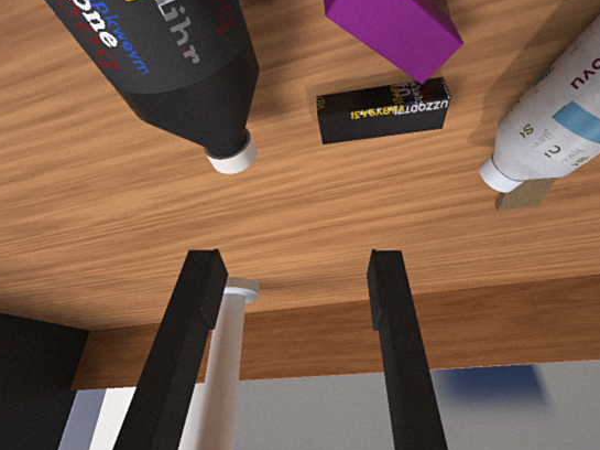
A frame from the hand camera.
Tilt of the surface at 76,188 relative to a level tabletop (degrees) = 0
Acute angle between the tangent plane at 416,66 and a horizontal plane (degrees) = 0
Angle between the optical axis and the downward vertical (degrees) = 60
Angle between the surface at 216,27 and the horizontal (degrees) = 55
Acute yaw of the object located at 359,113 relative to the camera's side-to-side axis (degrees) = 11
